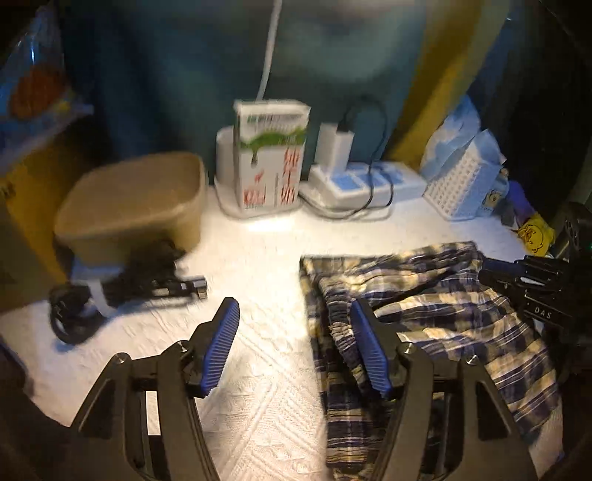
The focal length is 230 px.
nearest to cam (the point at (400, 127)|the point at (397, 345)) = The point at (397, 345)
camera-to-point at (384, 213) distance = 279 mm
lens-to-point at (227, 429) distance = 107 mm
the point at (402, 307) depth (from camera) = 148 mm
